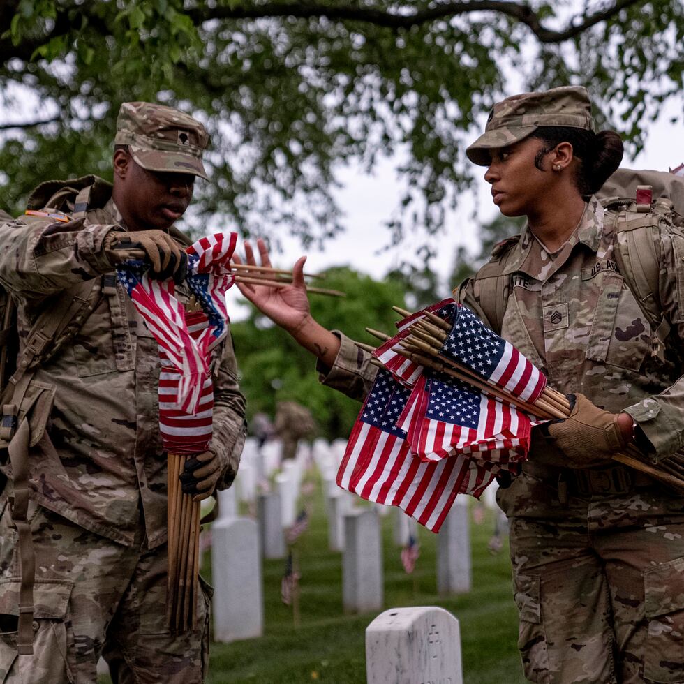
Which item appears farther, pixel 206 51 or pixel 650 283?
pixel 206 51

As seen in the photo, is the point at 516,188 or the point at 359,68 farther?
the point at 359,68

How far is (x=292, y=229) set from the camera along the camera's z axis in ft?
39.7

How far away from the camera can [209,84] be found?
10.0 metres

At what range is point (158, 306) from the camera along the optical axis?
135 inches

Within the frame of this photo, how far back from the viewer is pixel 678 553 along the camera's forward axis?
135 inches

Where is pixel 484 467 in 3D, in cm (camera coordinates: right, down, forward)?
(53, 47, 373)

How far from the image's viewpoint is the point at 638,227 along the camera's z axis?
3619mm

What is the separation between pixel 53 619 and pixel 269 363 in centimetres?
4801

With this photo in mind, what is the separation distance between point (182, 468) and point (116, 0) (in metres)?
4.79

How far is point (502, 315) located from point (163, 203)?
137 centimetres

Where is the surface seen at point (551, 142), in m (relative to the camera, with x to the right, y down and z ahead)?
(0.78, -0.75, 3.73)

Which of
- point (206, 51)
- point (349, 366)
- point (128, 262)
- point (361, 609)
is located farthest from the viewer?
point (206, 51)

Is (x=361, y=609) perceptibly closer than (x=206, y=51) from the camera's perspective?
Yes

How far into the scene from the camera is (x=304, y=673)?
22.0 feet

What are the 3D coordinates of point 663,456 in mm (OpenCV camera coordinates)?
(1067, 379, 3320)

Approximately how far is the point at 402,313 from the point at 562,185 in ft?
2.59

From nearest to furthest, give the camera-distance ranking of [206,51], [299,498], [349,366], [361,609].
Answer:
[349,366], [361,609], [206,51], [299,498]

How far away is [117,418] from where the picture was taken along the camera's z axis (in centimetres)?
359

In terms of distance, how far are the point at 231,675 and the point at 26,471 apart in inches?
152

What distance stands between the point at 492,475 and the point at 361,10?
17.6 feet

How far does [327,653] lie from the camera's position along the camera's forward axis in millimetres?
7406

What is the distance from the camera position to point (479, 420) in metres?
3.50
